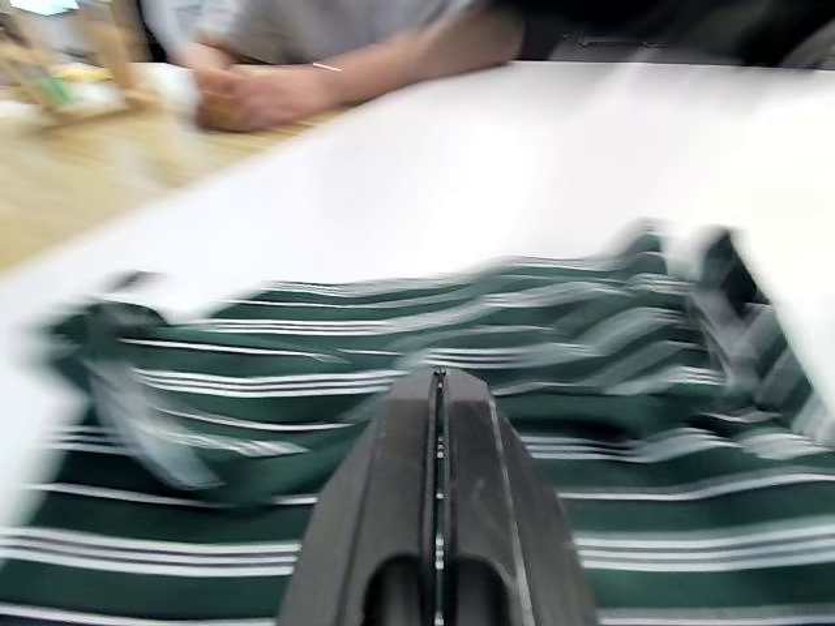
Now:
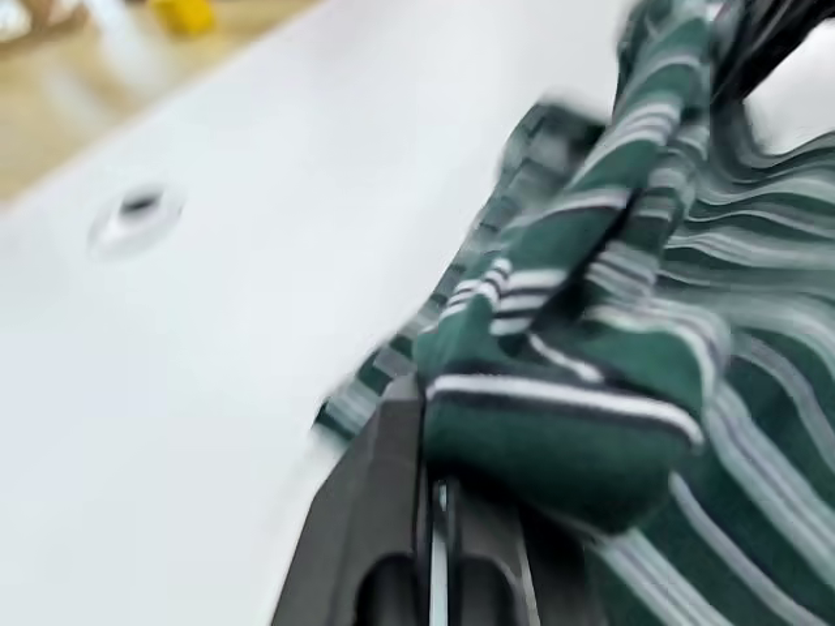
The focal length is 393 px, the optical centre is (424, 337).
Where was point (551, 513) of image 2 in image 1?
on the gripper
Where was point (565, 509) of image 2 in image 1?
on the gripper
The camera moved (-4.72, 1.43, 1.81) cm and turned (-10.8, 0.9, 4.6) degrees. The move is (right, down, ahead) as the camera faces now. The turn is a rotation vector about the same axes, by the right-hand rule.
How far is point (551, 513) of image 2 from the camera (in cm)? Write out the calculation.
Same point in image 1: it moves with the camera, so can't triangulate
Depth ~ 5.8 cm
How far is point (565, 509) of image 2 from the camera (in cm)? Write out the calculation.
Same point in image 1: it moves with the camera, so can't triangulate
Depth ~ 5.8 cm
